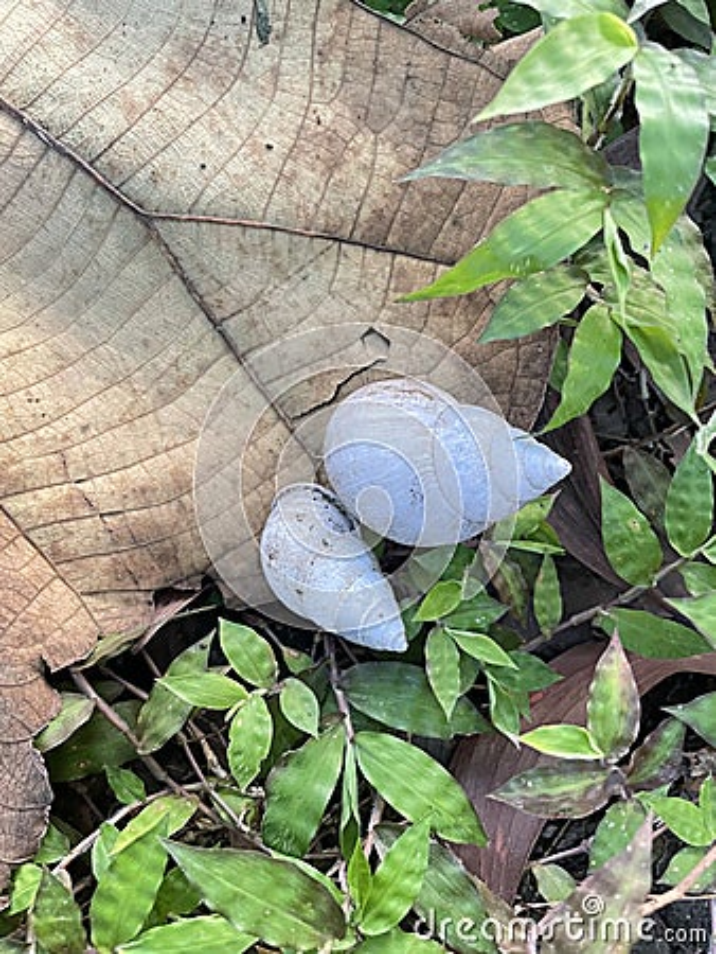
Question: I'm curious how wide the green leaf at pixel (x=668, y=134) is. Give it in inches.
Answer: roughly 0.6 in

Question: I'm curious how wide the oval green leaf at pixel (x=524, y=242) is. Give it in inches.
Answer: roughly 0.6 in

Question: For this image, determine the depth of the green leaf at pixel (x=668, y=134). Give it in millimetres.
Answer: It's roughly 459 mm from the lens.

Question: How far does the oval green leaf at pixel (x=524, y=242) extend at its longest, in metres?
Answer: Estimated 0.058 m.

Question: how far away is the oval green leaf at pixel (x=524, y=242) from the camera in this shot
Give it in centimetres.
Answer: About 49.5 cm from the camera.

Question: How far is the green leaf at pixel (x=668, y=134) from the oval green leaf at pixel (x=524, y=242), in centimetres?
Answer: About 5.2 cm, straight-line.

